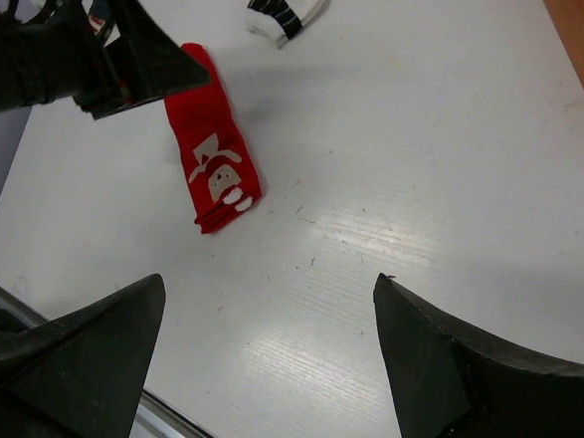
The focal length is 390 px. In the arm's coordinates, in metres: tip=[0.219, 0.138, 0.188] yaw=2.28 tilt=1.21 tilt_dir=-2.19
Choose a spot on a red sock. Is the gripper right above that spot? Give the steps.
Red sock: at (221, 176)
Going straight down, the gripper lands at: (402, 314)
Gap right in the picture ≈ -0.171 m
Gap up in the picture ≈ 0.146 m
Picture right, in the arm's axes = (cos(yaw), sin(yaw)) = (cos(2.28), sin(2.28)) = (-0.651, 0.759)
Picture up, in the arm's axes = (-sin(yaw), cos(yaw)) = (-0.759, -0.651)
Move = gap right × picture right + gap up × picture up = -0.171 × (-0.651, 0.759) + 0.146 × (-0.759, -0.651) = (0.001, -0.225) m
New position = tip + move = (0.219, 0.138) + (0.001, -0.225) = (0.220, -0.087) m
Distance to move = √(0.001² + (-0.225)²) = 0.225 m
Lined up (within 0.02 m)? 0.225 ≥ 0.02, so no
